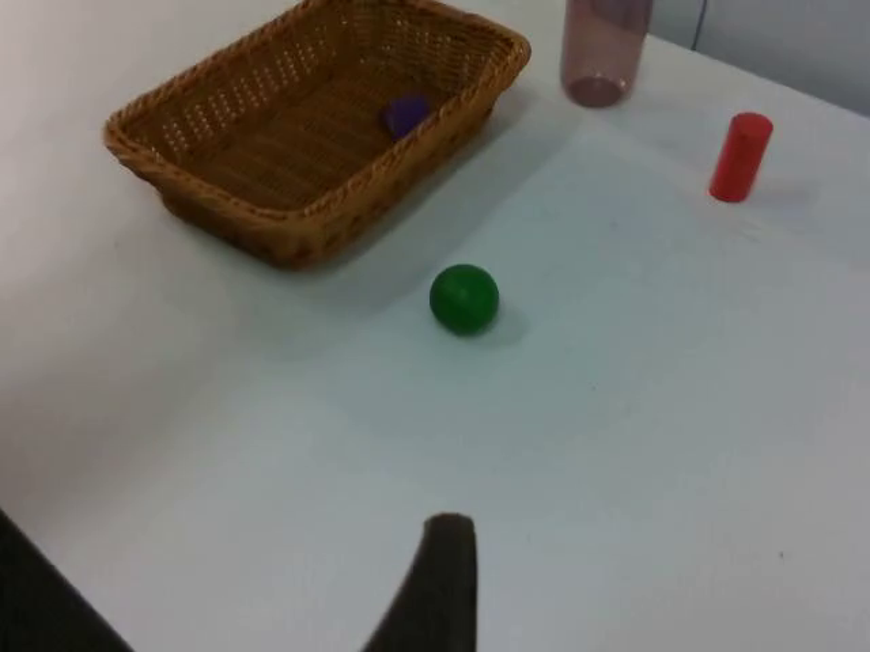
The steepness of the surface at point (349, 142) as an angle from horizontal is 0 deg.
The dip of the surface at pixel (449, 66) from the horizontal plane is 73 deg.
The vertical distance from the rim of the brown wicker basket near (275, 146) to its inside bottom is 2.3 in.
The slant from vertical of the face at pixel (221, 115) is 16 deg.
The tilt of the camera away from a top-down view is 43 deg.
